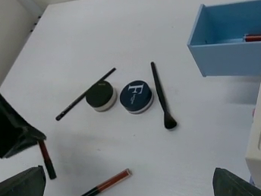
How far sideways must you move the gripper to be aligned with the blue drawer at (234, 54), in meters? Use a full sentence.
Measured sideways from the fingers, the position of the blue drawer at (234, 54) is 0.128 meters to the right.
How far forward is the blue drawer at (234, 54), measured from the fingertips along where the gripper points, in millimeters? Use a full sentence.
The forward distance from the fingertips along the approach axis to the blue drawer at (234, 54) is 248 millimeters.
